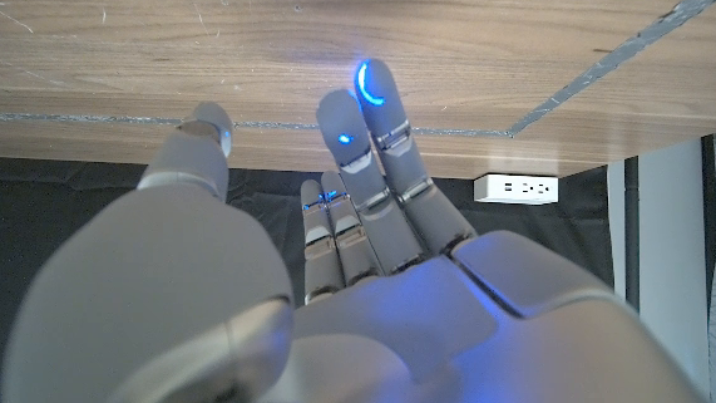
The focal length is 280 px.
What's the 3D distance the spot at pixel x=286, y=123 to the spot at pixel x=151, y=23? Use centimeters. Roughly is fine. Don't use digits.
Seventeen centimetres.
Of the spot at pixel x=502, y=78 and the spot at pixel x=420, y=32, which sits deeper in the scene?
The spot at pixel x=502, y=78.
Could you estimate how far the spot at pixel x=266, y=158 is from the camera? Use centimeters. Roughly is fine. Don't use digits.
Fifty-two centimetres.
